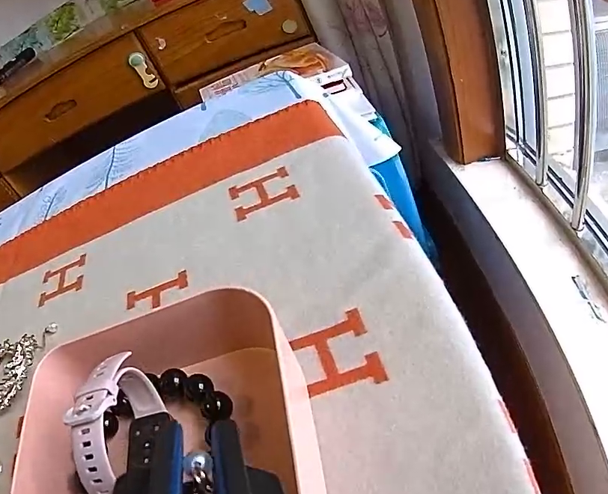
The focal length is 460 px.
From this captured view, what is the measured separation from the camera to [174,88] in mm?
942

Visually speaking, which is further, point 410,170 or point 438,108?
point 410,170

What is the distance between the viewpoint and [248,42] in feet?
2.97

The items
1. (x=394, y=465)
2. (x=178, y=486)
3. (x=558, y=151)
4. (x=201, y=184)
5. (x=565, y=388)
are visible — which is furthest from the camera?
(x=558, y=151)

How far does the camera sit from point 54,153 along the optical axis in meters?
1.02

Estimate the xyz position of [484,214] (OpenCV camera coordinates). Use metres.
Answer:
(0.315, -0.063, 0.750)

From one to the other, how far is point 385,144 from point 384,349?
1.408ft

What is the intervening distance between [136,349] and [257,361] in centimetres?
6.1

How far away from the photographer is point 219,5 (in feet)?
2.77

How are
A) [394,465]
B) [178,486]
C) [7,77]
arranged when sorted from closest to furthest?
[178,486]
[394,465]
[7,77]

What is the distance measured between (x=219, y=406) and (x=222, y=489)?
0.11 metres

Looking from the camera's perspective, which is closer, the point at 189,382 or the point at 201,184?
the point at 189,382

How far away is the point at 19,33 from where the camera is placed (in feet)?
3.91

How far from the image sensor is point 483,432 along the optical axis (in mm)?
165

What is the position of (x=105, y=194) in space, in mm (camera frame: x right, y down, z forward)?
(-188, -55, 409)

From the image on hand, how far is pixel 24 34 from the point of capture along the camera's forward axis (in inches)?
47.17

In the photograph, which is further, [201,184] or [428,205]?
[428,205]

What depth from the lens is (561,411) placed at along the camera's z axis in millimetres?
563

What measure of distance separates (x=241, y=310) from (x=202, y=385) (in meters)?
0.04

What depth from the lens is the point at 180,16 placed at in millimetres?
844

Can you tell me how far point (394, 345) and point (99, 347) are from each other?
14.4cm

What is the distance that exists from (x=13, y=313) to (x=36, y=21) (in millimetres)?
1334

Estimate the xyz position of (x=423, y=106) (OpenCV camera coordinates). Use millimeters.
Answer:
(266, -302, 935)
